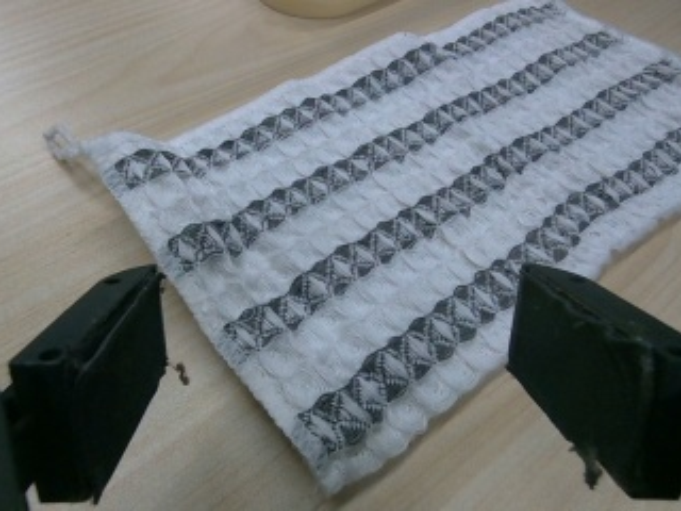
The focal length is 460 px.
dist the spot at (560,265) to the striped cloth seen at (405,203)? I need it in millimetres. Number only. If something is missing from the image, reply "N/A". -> 58
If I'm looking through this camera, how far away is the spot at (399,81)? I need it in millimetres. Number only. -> 220
